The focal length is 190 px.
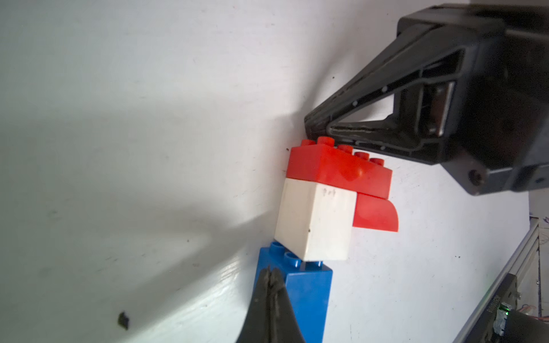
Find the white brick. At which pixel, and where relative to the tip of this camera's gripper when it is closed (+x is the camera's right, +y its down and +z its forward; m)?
(314, 222), offset (0.023, -0.024, 0.007)

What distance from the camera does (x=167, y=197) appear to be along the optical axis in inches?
3.75

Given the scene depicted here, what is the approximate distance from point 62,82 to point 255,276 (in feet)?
0.420

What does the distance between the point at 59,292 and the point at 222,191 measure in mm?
76

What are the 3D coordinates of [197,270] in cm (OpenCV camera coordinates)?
(-4.0, 5.1, 10.4)

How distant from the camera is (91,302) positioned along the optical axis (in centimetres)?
8.4

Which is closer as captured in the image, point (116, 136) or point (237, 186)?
point (116, 136)

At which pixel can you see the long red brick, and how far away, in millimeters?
(338, 171), 109 millimeters

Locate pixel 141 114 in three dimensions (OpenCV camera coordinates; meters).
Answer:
(-0.060, -0.024, 0.088)

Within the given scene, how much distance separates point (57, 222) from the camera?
7.8 centimetres

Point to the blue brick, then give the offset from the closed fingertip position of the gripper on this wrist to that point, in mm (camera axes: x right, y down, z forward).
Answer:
(309,291), offset (20, 10, 7)

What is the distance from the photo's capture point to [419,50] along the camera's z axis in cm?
8.7

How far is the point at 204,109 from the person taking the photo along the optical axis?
0.327ft

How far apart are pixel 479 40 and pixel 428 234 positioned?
206 mm

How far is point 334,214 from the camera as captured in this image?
0.108 meters

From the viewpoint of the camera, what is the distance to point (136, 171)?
89mm

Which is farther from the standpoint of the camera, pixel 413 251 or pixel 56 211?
pixel 413 251

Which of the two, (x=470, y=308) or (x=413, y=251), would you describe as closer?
(x=413, y=251)

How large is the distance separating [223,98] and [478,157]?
0.127 m

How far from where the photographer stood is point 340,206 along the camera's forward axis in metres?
0.110
